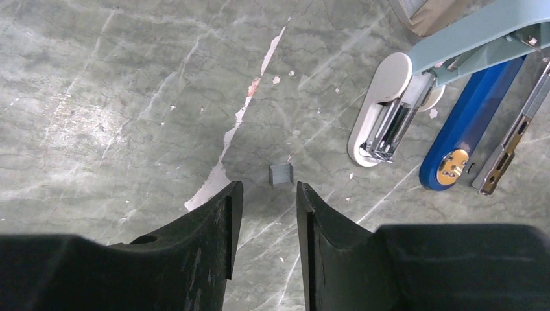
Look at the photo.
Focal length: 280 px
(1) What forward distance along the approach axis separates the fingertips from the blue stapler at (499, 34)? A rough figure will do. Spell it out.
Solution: Two centimetres.
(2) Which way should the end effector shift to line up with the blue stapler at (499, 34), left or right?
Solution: Right.
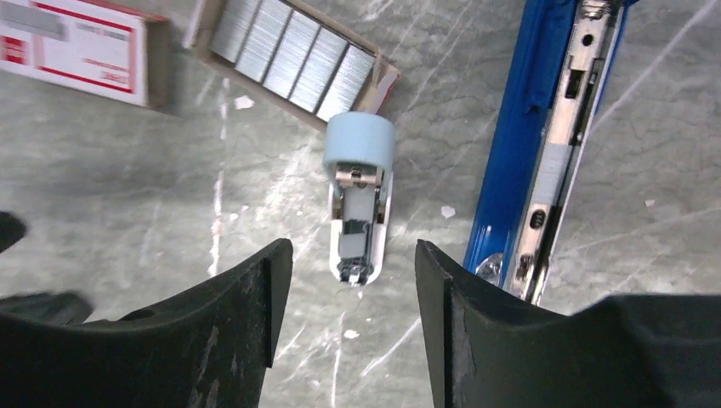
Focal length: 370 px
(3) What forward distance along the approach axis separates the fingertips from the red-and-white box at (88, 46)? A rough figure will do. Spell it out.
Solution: Seven centimetres.
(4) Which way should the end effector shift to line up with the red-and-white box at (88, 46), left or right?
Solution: Left.
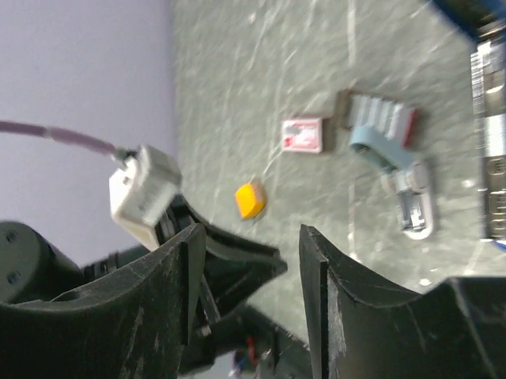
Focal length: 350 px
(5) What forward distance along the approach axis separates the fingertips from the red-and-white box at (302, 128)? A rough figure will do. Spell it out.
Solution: Twenty-three centimetres.
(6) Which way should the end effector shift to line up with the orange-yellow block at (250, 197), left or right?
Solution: Left.
